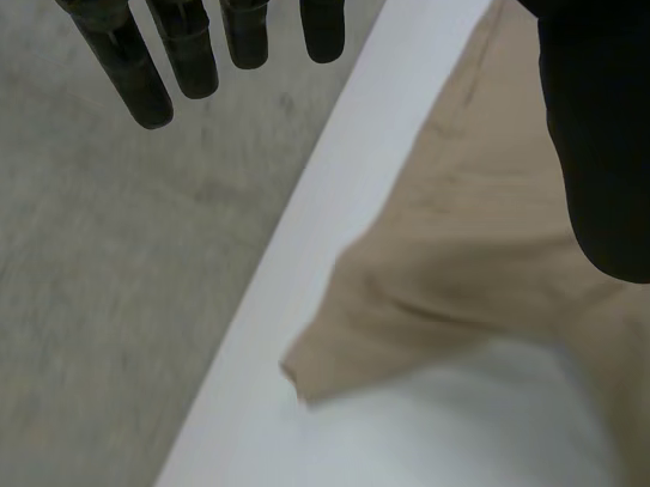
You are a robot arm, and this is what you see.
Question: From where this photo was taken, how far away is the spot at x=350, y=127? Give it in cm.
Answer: 65.9 cm.

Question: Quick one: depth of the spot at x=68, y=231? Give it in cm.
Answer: 55.3 cm.

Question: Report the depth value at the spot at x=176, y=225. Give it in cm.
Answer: 61.7 cm.

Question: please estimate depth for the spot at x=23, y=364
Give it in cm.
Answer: 52.3 cm.

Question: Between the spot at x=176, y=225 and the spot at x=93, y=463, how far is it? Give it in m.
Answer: 0.295 m.

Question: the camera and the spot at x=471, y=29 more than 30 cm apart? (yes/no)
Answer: Yes.

